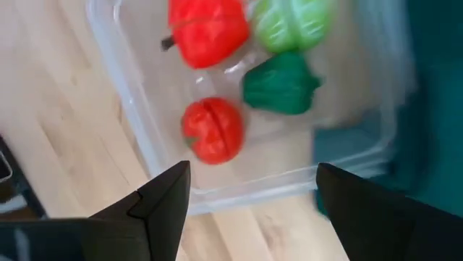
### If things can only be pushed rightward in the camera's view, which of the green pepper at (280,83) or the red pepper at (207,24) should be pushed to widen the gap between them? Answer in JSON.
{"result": "the green pepper"}

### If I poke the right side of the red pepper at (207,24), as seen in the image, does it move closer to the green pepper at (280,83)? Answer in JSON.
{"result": "no"}

